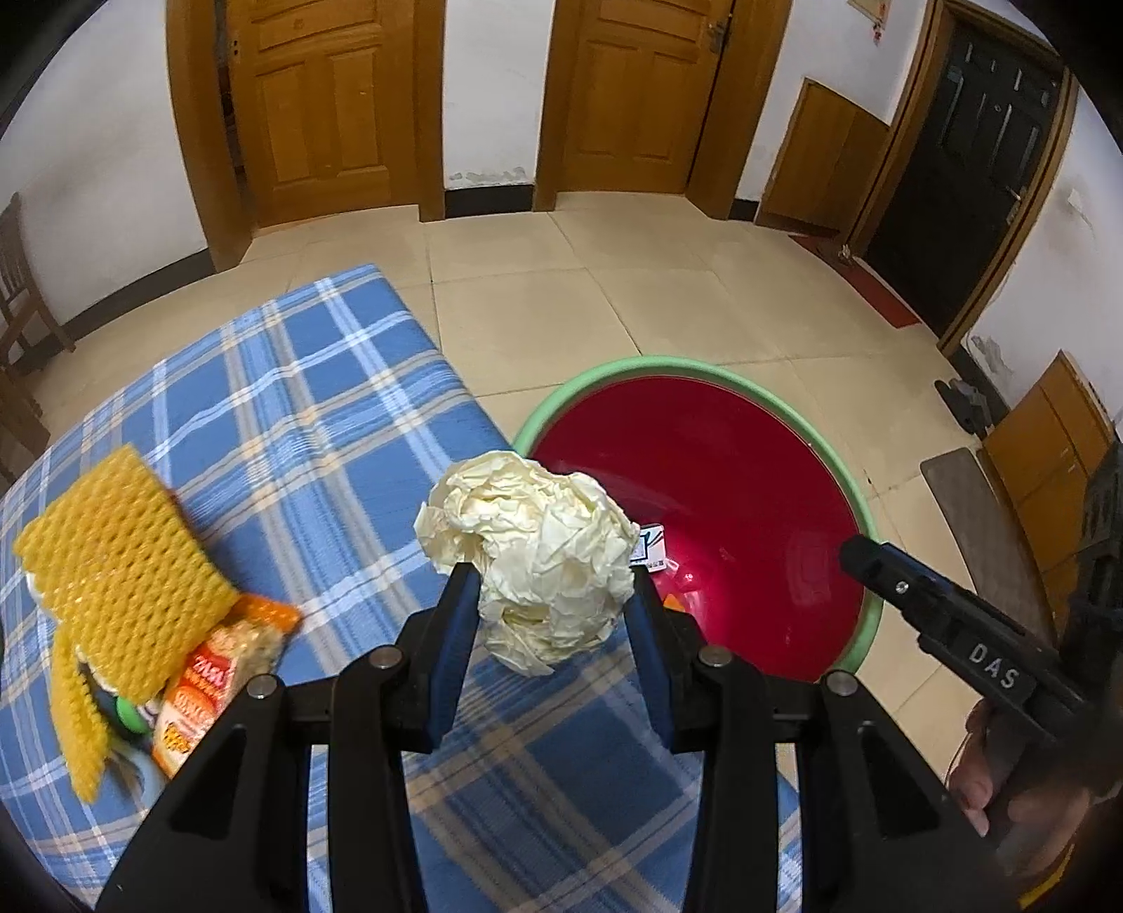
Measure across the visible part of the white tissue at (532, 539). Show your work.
Physical size ≈ 6.1 cm
Edges: (478, 456), (600, 644)
Size in the image = √((600 - 478)² + (644 - 456)²) = 224 px
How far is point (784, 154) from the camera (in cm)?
143.3
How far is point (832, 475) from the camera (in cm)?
25.9
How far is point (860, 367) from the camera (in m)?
1.212
